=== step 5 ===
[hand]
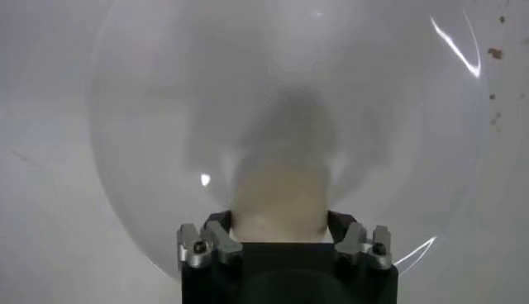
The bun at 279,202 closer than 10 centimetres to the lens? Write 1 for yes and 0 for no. 0
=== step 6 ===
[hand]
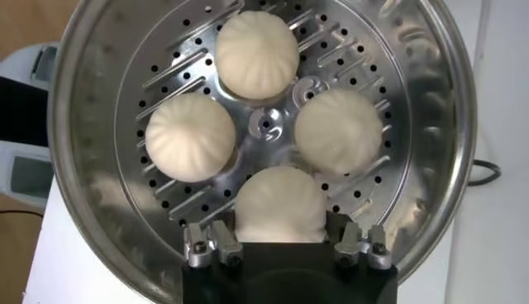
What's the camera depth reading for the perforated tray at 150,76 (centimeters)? around 26.1 centimetres
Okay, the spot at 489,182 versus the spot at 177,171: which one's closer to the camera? the spot at 177,171
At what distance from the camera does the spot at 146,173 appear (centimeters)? around 25.6 centimetres
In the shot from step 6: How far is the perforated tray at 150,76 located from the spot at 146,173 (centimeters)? around 9.4 centimetres
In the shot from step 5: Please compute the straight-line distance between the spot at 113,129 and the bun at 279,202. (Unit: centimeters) around 14.6 centimetres
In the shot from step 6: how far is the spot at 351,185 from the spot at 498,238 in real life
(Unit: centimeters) around 30.7 centimetres
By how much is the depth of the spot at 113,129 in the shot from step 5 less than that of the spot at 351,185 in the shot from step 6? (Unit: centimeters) 4.3 centimetres
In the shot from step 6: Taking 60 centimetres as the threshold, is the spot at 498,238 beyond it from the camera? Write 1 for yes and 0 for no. 0
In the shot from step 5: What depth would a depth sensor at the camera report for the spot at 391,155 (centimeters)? around 24.6 centimetres
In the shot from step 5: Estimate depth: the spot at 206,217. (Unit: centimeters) around 23.7 centimetres
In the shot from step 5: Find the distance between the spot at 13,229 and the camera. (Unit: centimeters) around 22.5 centimetres
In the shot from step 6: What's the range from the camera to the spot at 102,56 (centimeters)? around 22.1 centimetres
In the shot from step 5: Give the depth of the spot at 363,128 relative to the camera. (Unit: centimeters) around 24.1 centimetres
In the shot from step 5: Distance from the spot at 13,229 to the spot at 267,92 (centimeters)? around 24.2 centimetres
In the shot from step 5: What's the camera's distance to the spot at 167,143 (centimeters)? around 22.7 centimetres
